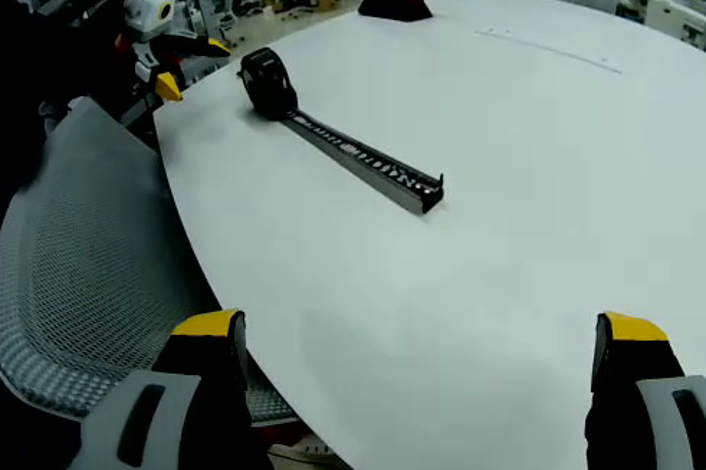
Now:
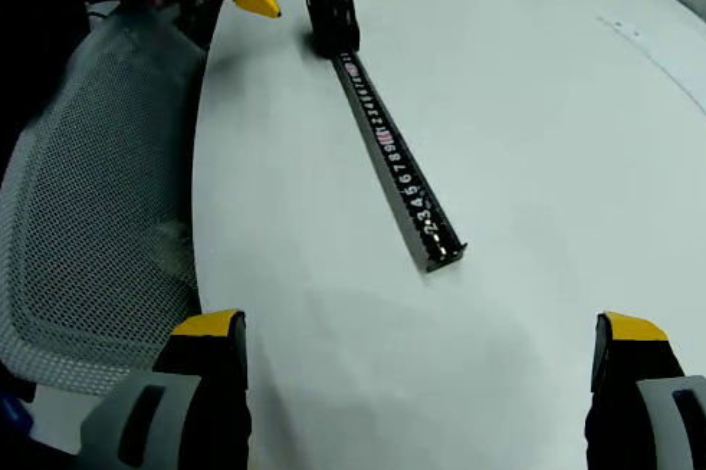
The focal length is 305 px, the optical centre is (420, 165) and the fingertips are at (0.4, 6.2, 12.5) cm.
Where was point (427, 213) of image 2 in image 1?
[404, 176]
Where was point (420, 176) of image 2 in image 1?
[387, 157]
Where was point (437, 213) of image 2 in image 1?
[411, 172]
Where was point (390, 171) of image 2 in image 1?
[364, 166]
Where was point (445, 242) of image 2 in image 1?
[426, 186]
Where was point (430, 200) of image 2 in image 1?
[402, 168]
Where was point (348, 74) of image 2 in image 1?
[299, 123]
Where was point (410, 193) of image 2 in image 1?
[385, 170]
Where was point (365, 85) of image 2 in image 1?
[316, 125]
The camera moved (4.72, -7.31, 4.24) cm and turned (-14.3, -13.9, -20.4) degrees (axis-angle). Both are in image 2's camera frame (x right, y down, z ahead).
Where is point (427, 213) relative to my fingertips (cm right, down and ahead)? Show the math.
In image 1: (404, 176)
Lens distortion: small
Without the rotation = (404, 176) rotated by (14.3, 13.9, 20.4) degrees = (489, 107)
Shift in y = 107 − 213 = -106 px
Pixels from centre = 107 − 165 = -58 px
Depth = (focal length × move down − pixels from centre × move ahead) ÷ shift = (305 × (-7.31) − (-58) × 4.24) ÷ (-106) = (-2229.55 − (-245.92)) ÷ (-106) = -1983.63 ÷ (-106) = 18.7 cm
Right of the camera = (x − centre x) × depth ÷ focal length = (427 − 420) × 18.7 ÷ 305 = 0.4 cm
Down from the camera = (y − centre y) × depth ÷ focal length = (213 − 165) × 18.7 ÷ 305 = 2.9 cm
From the fingertips = (right, down, depth) − fingertips = (0.4, 2.9, 18.7) − (0.4, 6.2, 12.5) = (0.0, -3.3, 6.2) cm
Between the fingers? no
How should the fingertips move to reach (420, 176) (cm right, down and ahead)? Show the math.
In image 1: (387, 157)
Lens distortion: small
Without the rotation = (387, 157) rotated by (14.3, 13.9, 20.4) degrees = (479, 82)
Shift in y = 82 − 176 = -94 px
Pixels from centre = 82 − 165 = -83 px
Depth = (focal length × move down − pixels from centre × move ahead) ÷ shift = (305 × (-7.31) − (-83) × 4.24) ÷ (-94) = (-2229.55 − (-351.92)) ÷ (-94) = -1877.63 ÷ (-94) = 20.0 cm
Right of the camera = (x − centre x) × depth ÷ focal length = (420 − 420) × 20.0 ÷ 305 = 0.0 cm
Down from the camera = (y − centre y) × depth ÷ focal length = (176 − 165) × 20.0 ÷ 305 = 0.7 cm
From the fingertips = (right, down, depth) − fingertips = (0.0, 0.7, 20.0) − (0.4, 6.2, 12.5) = (-0.4, -5.5, 7.5) cm
Between the fingers? no
